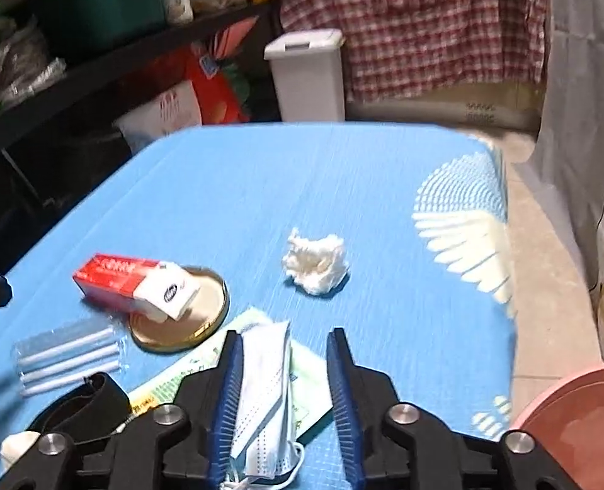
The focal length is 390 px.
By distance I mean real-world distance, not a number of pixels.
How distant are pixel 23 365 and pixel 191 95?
2.274 ft

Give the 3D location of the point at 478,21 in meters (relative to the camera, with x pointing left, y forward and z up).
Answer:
(-0.517, 0.898, 0.646)

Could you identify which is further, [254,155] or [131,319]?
[254,155]

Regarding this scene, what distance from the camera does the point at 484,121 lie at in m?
1.162

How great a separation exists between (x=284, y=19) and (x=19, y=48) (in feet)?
2.890

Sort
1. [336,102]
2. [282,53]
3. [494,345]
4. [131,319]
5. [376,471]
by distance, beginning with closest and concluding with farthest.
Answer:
[376,471]
[494,345]
[131,319]
[282,53]
[336,102]

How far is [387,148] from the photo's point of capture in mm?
433

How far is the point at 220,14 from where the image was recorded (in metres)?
0.750

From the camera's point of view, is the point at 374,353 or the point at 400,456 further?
the point at 374,353

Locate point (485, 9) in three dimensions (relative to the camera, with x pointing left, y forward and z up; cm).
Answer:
(-53.3, 86.7, 67.2)

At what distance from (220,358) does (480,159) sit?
39.2cm

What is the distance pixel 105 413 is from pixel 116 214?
272mm

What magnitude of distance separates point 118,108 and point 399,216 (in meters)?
0.588

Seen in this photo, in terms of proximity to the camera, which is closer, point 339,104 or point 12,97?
point 12,97

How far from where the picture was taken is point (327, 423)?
0.635 ft

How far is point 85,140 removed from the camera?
582mm

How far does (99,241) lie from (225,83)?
0.730 m

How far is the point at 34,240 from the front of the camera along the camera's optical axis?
20.28 inches

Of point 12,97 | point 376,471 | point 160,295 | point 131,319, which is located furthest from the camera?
point 12,97

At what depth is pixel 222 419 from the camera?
8.0 centimetres

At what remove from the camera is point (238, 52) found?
1061 mm

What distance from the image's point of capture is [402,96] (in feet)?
3.672

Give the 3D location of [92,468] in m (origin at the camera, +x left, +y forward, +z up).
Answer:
(0.043, 0.062, -0.047)
